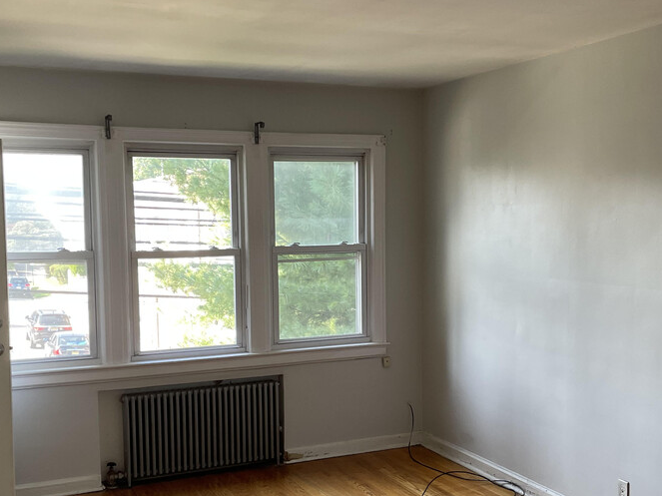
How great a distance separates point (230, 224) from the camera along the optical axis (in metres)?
5.09

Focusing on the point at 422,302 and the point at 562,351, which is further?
the point at 422,302

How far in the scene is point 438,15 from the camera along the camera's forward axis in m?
3.34

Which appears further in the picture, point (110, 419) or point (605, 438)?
point (110, 419)

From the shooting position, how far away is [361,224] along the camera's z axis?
5.42m

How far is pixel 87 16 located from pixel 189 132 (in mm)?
1550

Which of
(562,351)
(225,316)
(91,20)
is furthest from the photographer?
(225,316)

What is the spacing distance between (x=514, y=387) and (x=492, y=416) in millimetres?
311

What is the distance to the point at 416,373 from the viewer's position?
5545 millimetres

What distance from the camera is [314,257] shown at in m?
5.31

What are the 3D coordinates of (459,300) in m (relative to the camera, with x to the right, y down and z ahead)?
(0.82, 0.34, 5.11)

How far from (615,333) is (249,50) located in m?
2.24

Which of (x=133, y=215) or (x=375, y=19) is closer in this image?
(x=375, y=19)

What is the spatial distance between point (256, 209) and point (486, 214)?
1402 mm

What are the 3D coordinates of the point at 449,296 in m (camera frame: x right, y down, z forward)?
(0.77, 0.32, 5.22)

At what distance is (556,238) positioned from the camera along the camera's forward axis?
424 centimetres

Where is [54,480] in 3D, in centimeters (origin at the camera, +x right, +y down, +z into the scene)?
(-157, 132, 457)

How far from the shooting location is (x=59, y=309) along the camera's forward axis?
468 centimetres

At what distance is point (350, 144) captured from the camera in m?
5.27

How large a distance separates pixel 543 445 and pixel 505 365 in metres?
0.52

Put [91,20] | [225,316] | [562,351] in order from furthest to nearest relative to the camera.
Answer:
[225,316]
[562,351]
[91,20]

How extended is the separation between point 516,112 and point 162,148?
2071 mm

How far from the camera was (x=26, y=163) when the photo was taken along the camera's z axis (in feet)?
15.1
